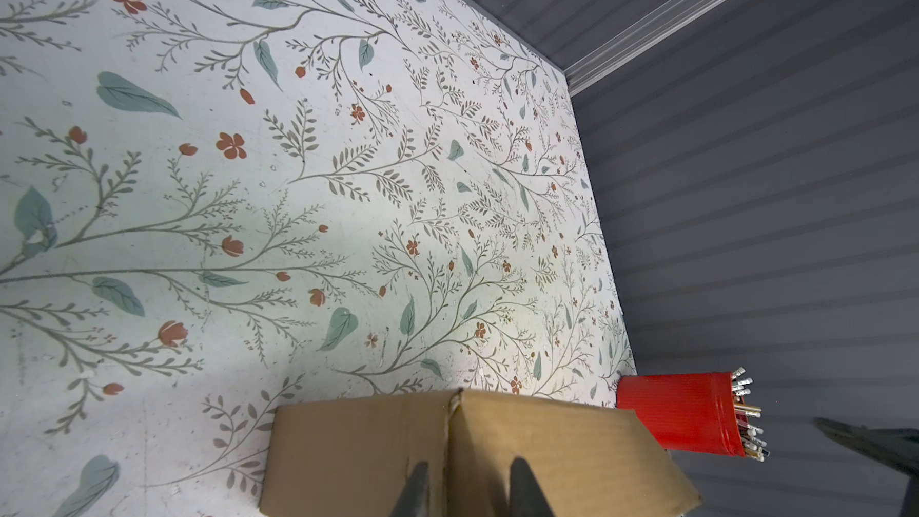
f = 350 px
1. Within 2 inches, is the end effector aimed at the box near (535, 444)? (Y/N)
Y
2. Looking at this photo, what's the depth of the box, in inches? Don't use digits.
five inches
